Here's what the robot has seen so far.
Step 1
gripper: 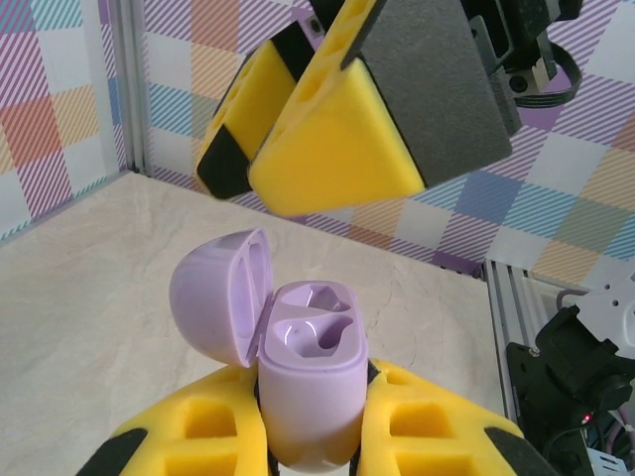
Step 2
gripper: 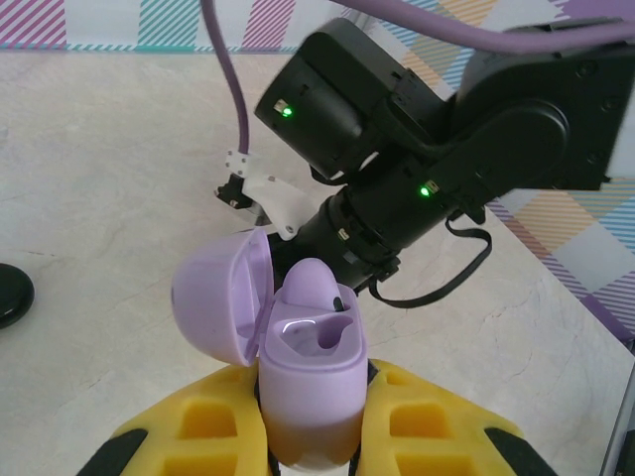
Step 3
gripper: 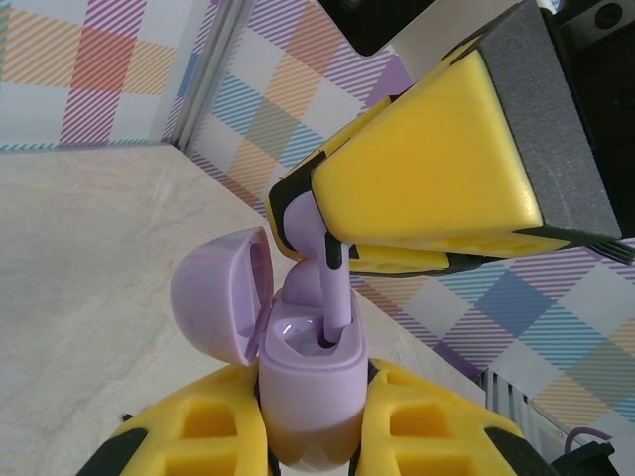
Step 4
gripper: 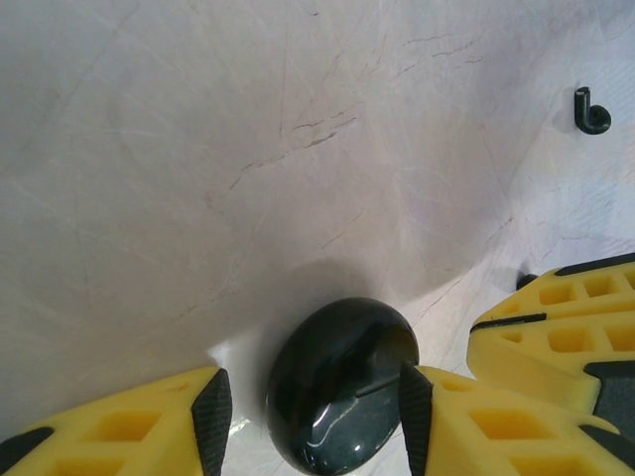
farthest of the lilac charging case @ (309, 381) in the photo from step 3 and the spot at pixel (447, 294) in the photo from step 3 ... spot at pixel (447, 294) in the photo from step 3
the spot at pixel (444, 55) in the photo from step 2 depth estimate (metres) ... 0.690
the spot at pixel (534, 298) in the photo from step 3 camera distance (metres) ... 0.625
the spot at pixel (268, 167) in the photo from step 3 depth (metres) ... 0.766
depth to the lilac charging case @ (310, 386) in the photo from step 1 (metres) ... 0.061
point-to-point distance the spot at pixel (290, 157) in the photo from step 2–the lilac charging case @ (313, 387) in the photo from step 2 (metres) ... 0.460
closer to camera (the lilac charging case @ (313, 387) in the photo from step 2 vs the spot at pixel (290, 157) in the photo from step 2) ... lilac charging case @ (313, 387) in the photo from step 2
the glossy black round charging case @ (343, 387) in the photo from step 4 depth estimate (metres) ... 0.093
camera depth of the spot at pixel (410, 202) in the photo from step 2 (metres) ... 0.212
